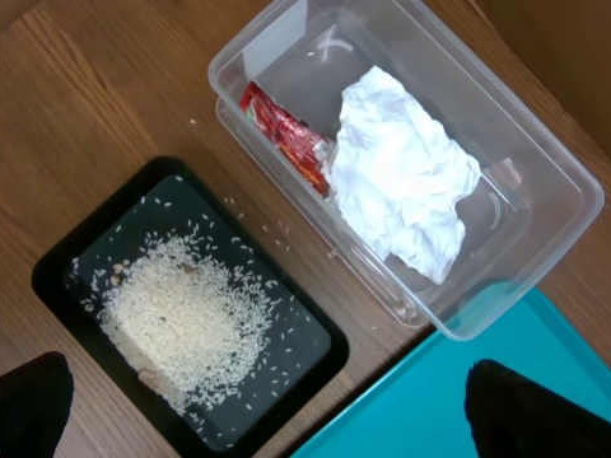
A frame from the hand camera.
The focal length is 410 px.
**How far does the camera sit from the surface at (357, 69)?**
approx. 460 millimeters

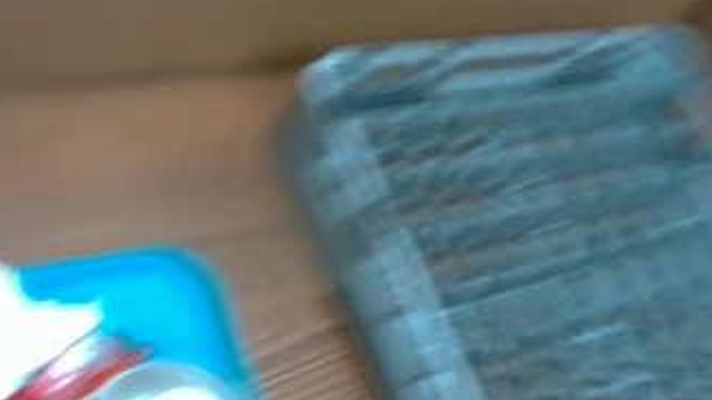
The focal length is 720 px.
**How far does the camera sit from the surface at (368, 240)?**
approx. 556 millimeters

